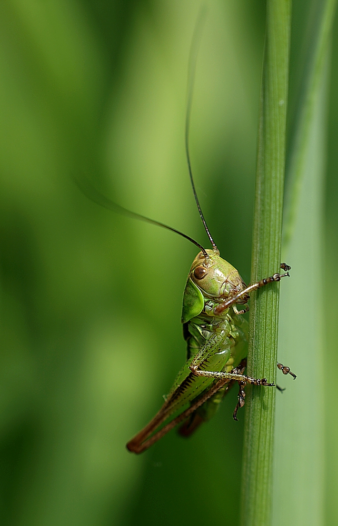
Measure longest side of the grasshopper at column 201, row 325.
roughly 0.030 metres
